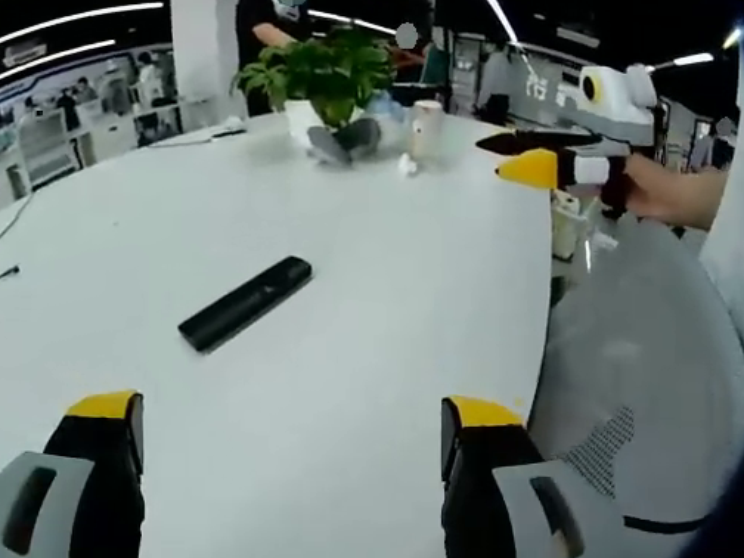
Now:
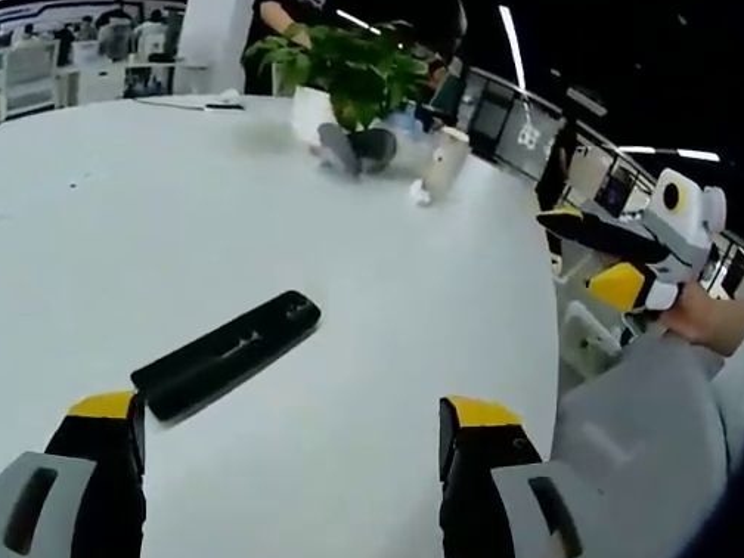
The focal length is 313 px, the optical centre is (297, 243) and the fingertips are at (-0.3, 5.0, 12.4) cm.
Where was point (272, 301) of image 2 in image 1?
[276, 266]
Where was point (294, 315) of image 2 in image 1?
[295, 274]
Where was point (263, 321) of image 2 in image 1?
[271, 279]
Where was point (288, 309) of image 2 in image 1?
[290, 271]
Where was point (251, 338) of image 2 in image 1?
[264, 291]
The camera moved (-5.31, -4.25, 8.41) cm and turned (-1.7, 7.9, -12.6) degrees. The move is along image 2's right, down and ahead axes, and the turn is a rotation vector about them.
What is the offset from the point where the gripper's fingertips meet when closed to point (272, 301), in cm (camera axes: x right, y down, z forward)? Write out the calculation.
Same point in image 1: (276, 266)
Lens distortion: small
Corrected for the turn = (276, 266) rotated by (1.7, -7.9, 12.6) degrees = (229, 247)
Disparity in y = 247 - 301 = -54 px
Pixels from centre = 247 - 243 = 4 px
Depth = (focal length × move down - pixels from centre × move ahead) / disparity = (313 × (-4.25) - 4 × 8.41) / (-54) = (-1330.25 - 33.64) / (-54) = -1363.89 / (-54) = 25.3 cm
Right of the camera = (x - centre x) × depth / focal length = (272 - 297) × 25.3 / 313 = -2.0 cm
Down from the camera = (y - centre y) × depth / focal length = (301 - 243) × 25.3 / 313 = 4.7 cm
From the fingertips = (right, down, depth) - fingertips = (-2.0, 4.7, 25.3) - (-0.3, 5.0, 12.4) = (-1.7, -0.3, 12.9) cm
Is that point where the fingertips would close? no
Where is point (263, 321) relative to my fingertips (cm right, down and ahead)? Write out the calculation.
Same point in image 1: (271, 279)
Lens distortion: small
Corrected for the turn = (271, 279) rotated by (1.7, -7.9, 12.6) degrees = (221, 259)
Disparity in y = 259 - 321 = -62 px
Pixels from centre = 259 - 243 = 16 px
Depth = (focal length × move down - pixels from centre × move ahead) / disparity = (313 × (-4.25) - 16 × 8.41) / (-62) = (-1330.25 - 134.56) / (-62) = -1464.81 / (-62) = 23.6 cm
Right of the camera ≈ -2.6 cm
Down from the camera ≈ 6.0 cm
From the fingertips = (right, down, depth) - fingertips = (-2.6, 6.0, 23.6) - (-0.3, 5.0, 12.4) = (-2.3, 1.0, 11.2) cm
Is that point where the fingertips would close? no
